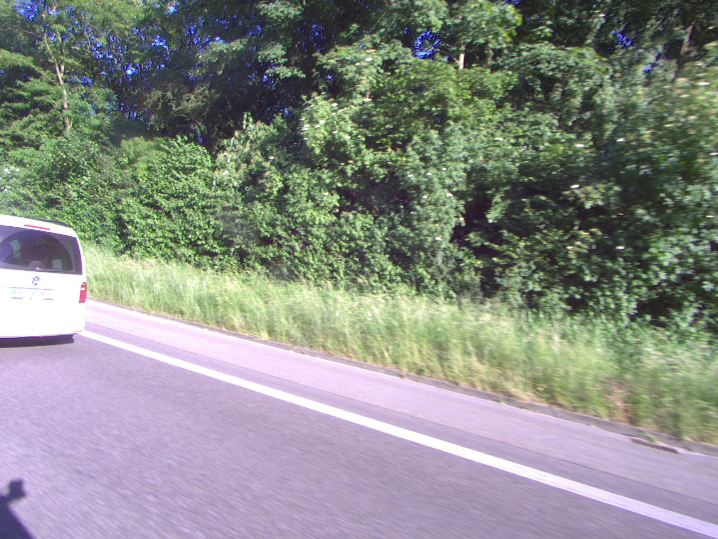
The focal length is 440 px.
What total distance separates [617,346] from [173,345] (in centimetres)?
838

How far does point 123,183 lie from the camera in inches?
761

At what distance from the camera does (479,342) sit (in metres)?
8.02

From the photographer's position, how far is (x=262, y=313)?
9.85 metres

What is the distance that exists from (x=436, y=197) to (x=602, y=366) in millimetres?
5797

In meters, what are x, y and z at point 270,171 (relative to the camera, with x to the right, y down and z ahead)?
(-2.95, -3.11, 14.58)

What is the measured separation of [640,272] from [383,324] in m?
5.57

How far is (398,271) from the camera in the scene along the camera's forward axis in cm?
1227

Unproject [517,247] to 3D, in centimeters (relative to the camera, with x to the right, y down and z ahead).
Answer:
(382, -51, 1104)

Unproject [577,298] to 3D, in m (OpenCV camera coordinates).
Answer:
(4.98, 0.64, 10.46)

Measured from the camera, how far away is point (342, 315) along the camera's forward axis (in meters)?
10.3

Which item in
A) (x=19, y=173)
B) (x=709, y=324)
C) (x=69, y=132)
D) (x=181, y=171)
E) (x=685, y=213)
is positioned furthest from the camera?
(x=19, y=173)

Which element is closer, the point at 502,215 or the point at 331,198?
the point at 502,215

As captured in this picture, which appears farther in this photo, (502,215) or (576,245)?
(502,215)

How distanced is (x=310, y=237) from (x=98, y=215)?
40.1 feet

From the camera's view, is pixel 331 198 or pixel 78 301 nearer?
pixel 78 301

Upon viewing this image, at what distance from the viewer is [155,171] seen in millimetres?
17833

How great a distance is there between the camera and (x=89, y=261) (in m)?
6.18

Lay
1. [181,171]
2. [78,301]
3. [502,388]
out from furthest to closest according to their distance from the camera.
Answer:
[181,171]
[502,388]
[78,301]

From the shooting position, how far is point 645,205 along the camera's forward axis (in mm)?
10024

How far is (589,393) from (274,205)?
10.6 m

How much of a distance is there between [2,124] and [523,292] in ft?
115

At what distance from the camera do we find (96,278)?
5.57m
